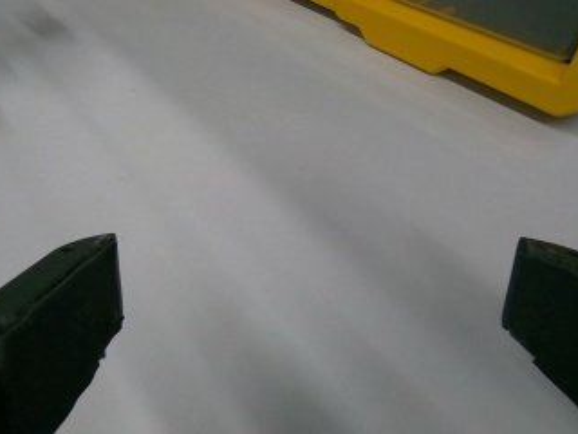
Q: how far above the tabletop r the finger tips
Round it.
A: Approx. 2 in
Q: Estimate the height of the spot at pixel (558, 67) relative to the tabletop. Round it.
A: Approx. 1 in
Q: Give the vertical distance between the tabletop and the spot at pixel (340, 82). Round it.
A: Approx. 0 in
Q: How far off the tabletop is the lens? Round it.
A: Approx. 5 in
